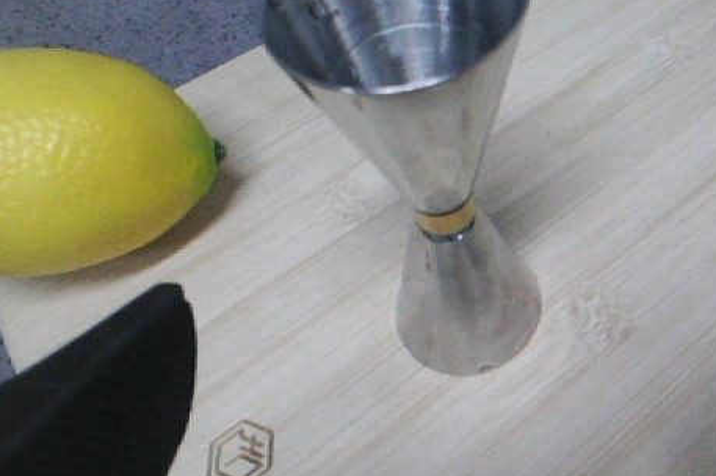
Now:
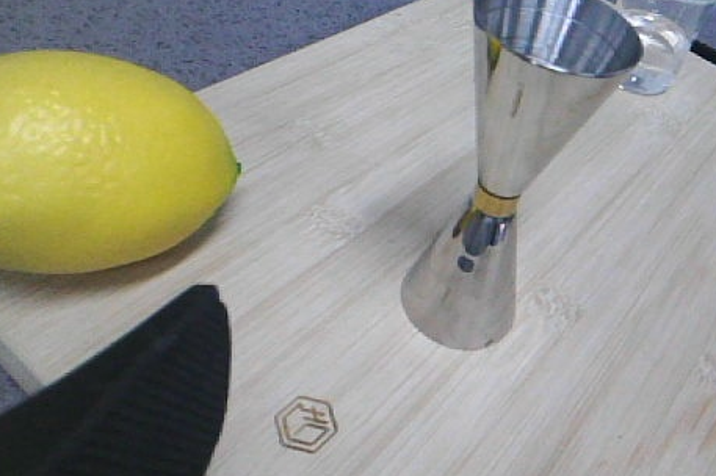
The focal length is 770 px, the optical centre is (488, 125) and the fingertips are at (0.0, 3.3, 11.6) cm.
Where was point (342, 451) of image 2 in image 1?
out of view
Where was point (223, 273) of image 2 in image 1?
[212, 265]
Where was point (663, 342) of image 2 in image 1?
out of view
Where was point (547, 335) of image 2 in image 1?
[571, 362]
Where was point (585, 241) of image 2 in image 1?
[672, 224]
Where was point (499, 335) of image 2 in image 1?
[499, 360]
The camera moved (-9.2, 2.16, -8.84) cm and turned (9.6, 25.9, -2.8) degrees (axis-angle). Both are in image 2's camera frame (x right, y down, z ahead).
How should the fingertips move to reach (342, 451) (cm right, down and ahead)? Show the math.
In image 1: out of view, so can't triangulate
Depth by eye ≈ 21.9 cm
Right of the camera = (x − centre x) × depth / focal length = (342 − 488) × 21.9 / 770 = -4.2 cm
Down from the camera = (y − centre y) × depth / focal length = (451 − 125) × 21.9 / 770 = 9.3 cm
Offset = (right, down, depth) − fingertips = (-4.2, 9.3, 21.9) − (0.0, 3.3, 11.6) = (-4.2, 6.0, 10.3) cm
Between the fingers? no
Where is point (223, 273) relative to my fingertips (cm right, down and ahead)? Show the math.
In image 1: (212, 265)
Lens distortion: small
With the camera's turn undone = (212, 265) rotated by (-9.6, -25.9, 2.8) degrees = (-350, 454)
Parallax in x = -350 − 223 = -573 px
Pixels from centre = -350 − 488 = -838 px
Depth = (focal length × move right − pixels from centre × move ahead) / parallax = (770 × (-9.2) − (-838) × (-8.84)) / (-573) = (-7084 − 7407.92) / (-573) = -14491.92 / (-573) = 25.3 cm
Right of the camera = (x − centre x) × depth / focal length = (223 − 488) × 25.3 / 770 = -8.7 cm
Down from the camera = (y − centre y) × depth / focal length = (273 − 125) × 25.3 / 770 = 4.9 cm
Offset = (right, down, depth) − fingertips = (-8.7, 4.9, 25.3) − (0.0, 3.3, 11.6) = (-8.7, 1.6, 13.7) cm
Between the fingers? no
